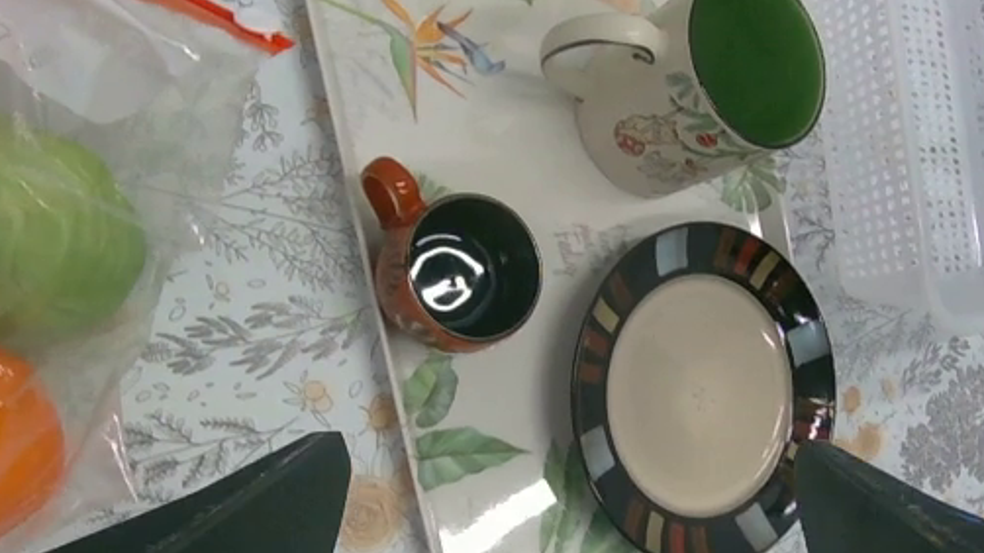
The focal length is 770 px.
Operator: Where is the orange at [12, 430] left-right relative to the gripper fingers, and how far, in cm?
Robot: left 18.9
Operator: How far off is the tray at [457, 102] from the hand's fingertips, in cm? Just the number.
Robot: 33.9
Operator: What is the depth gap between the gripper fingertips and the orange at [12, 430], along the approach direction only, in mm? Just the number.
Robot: 63
